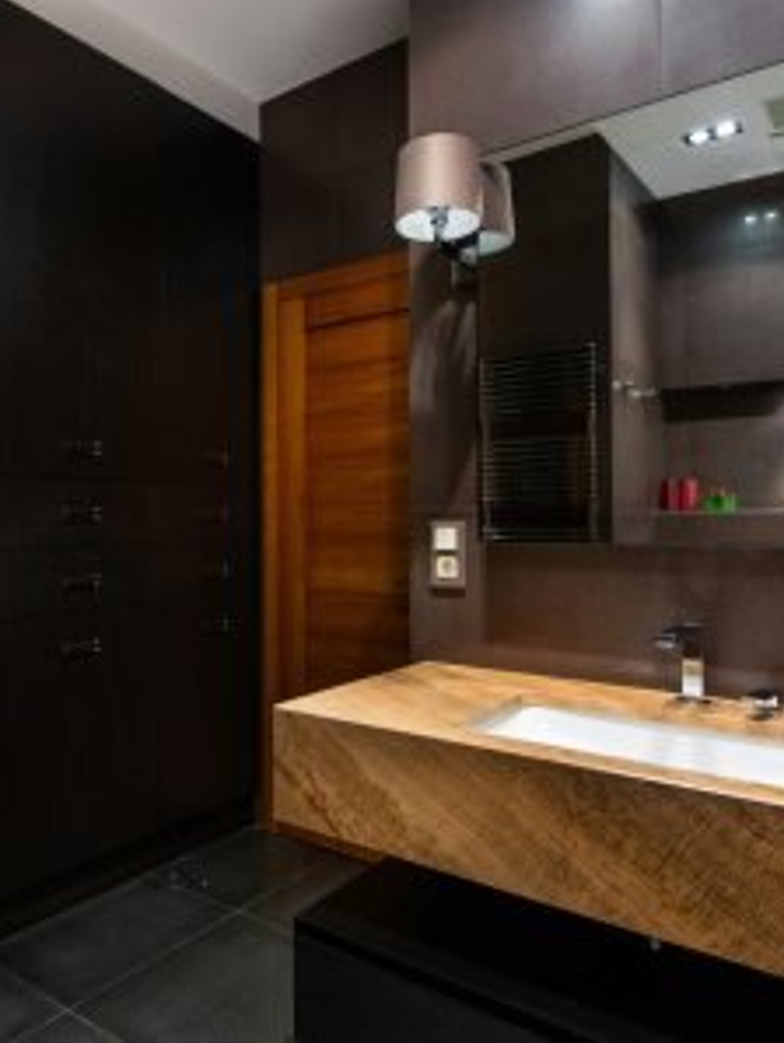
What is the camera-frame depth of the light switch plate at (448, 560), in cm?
206.2
